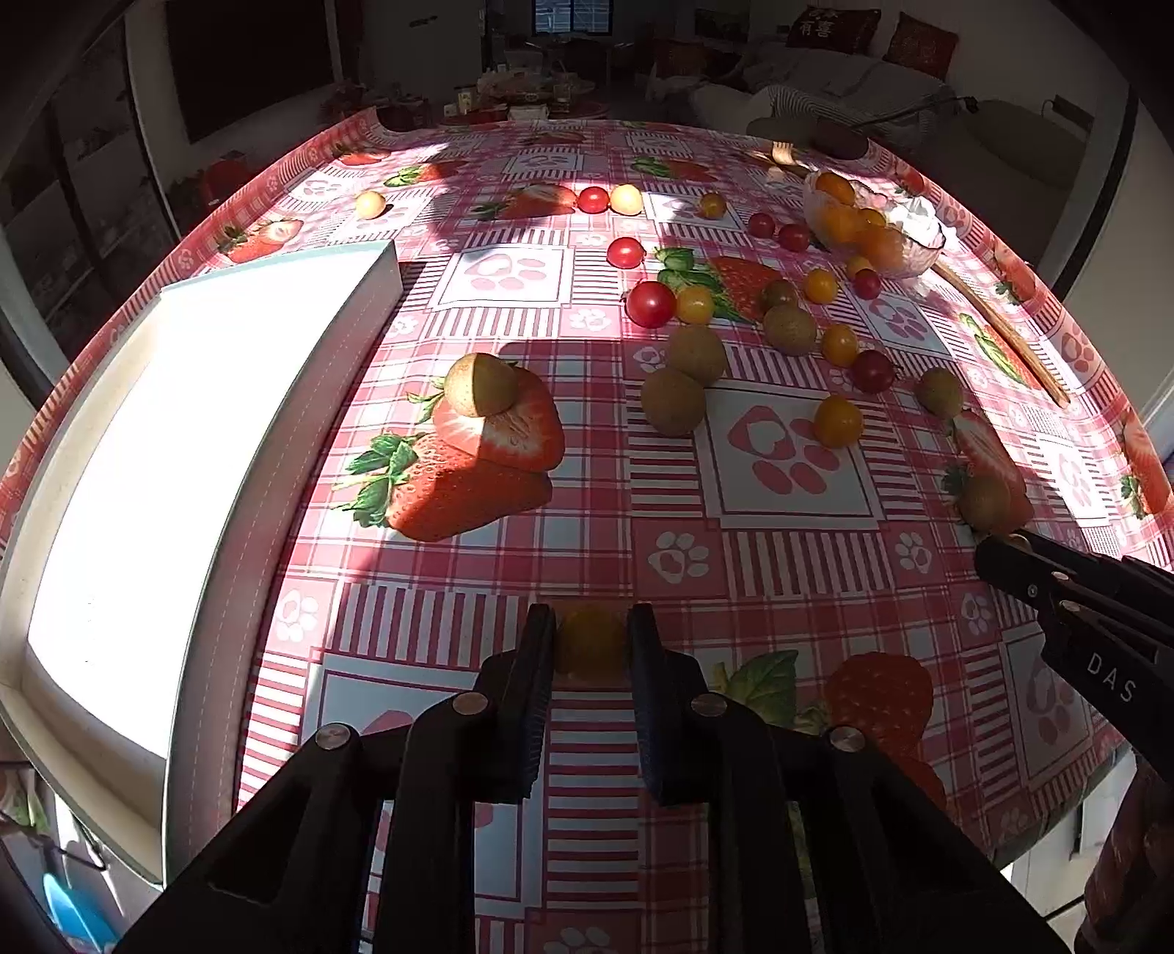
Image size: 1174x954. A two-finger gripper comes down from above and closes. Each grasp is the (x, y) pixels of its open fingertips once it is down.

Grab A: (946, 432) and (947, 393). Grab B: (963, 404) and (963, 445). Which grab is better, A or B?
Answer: A

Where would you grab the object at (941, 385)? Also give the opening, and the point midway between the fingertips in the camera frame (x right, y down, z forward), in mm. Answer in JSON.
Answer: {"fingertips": [[901, 371], [967, 434]], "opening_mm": 49, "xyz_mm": [178, -52, 181]}

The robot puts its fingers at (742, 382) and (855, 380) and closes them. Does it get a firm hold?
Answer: No

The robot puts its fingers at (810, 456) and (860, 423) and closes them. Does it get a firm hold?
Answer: Yes

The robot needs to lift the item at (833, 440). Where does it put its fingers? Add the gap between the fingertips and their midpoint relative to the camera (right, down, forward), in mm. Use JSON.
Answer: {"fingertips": [[791, 403], [873, 463]], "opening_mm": 43, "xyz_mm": [99, -28, 165]}

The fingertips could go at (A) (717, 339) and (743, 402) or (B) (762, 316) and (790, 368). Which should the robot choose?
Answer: B

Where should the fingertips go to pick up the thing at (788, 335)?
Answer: [[759, 320], [802, 367]]

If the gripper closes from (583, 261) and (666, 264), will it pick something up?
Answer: Yes

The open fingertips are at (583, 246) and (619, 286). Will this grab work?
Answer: No

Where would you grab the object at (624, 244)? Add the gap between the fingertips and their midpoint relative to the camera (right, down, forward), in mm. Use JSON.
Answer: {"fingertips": [[605, 242], [646, 282]], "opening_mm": 51, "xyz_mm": [19, -136, 229]}

